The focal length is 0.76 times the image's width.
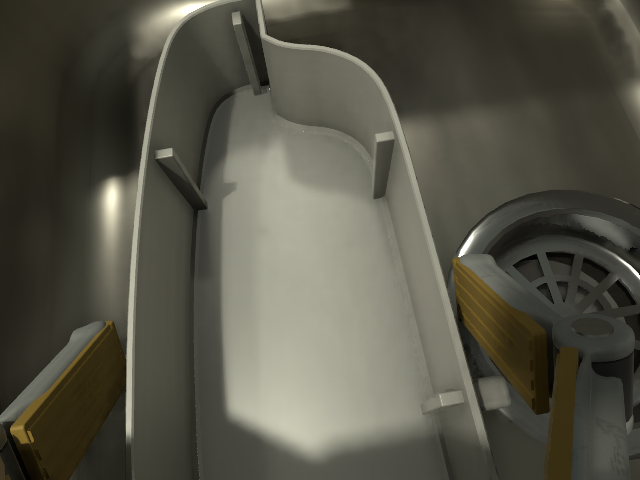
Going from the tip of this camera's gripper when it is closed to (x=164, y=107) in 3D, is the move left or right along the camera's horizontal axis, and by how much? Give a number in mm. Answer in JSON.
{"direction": "left", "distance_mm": 52}

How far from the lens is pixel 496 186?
0.748 ft

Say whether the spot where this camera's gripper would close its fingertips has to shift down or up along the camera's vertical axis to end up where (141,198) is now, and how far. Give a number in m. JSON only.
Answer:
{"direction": "up", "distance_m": 0.046}

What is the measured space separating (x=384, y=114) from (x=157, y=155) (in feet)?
0.291

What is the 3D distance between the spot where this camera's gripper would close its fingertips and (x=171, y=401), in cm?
5.1

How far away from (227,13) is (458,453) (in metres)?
0.198

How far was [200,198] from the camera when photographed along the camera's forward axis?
0.220 m

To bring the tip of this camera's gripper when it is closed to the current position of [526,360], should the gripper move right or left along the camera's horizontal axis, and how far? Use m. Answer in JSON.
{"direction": "right", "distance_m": 0.063}

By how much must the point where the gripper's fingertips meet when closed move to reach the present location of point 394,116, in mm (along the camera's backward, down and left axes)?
(-11, -76, -38)

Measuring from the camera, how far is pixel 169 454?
0.167 meters

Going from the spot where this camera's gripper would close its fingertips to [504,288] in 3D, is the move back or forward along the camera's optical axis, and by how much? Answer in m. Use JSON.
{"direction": "back", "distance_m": 0.028}

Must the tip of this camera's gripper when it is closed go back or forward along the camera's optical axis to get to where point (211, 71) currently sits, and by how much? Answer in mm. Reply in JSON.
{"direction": "forward", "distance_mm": 66}

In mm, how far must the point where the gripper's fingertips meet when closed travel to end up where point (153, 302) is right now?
50

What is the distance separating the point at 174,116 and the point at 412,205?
0.358 feet

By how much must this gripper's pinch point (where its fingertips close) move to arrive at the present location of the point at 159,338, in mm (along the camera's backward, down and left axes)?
(-6, 4, 47)

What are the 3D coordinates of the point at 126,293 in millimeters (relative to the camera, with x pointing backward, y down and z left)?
(-221, 24, 87)

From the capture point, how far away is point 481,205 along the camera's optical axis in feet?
0.738

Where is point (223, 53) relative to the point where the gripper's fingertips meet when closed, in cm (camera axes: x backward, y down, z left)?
(-6.2, -11.9, 3.5)

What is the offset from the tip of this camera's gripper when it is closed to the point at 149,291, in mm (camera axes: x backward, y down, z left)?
(-3, -13, 49)

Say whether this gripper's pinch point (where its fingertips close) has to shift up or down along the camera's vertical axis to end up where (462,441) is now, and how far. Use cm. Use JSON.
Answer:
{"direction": "down", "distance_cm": 3.4}
